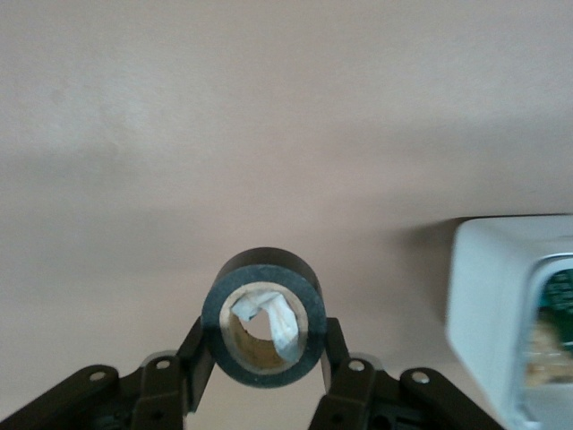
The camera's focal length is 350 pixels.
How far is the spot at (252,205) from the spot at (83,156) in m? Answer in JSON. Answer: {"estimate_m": 0.165}
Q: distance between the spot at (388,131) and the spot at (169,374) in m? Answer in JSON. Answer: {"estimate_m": 0.276}
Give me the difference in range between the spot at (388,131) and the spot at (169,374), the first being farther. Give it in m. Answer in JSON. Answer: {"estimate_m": 0.207}
